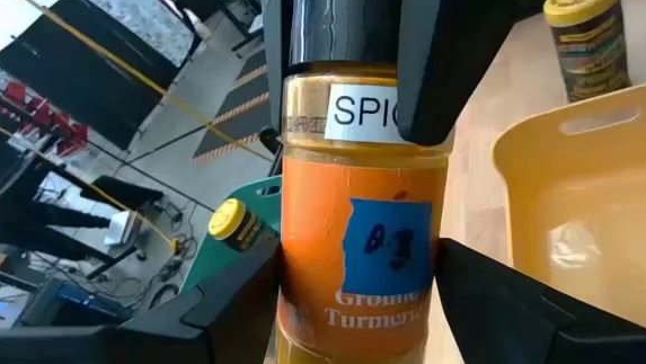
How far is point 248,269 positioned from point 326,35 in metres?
0.056

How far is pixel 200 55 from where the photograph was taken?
5.176 meters

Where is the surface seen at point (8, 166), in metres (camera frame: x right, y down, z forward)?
(-2.083, -0.103, 2.416)

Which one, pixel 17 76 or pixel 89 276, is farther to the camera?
pixel 17 76

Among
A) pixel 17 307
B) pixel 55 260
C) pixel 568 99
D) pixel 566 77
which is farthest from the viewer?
pixel 55 260

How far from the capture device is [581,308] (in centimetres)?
6.2

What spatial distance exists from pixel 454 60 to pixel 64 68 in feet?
16.889

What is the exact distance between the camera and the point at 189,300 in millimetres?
68

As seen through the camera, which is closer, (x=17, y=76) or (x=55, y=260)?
(x=55, y=260)

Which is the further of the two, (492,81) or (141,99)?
(141,99)

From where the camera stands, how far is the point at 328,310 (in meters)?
0.089

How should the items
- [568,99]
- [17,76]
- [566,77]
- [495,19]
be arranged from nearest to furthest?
[495,19] → [566,77] → [568,99] → [17,76]

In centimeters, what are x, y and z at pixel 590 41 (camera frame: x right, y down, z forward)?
(21.3, -11.2, 28.9)

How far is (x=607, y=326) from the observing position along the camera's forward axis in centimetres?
5.6

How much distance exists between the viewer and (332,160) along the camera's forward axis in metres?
0.084

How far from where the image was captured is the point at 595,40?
11.36 inches

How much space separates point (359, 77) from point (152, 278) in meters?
2.764

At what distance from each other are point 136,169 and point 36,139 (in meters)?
1.251

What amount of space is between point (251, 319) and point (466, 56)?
0.070 meters

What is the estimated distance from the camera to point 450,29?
71mm

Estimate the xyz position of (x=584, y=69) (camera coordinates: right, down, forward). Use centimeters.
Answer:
(22.3, -9.6, 30.9)

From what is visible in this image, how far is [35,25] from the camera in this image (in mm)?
3953

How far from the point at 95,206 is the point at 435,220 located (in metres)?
3.563
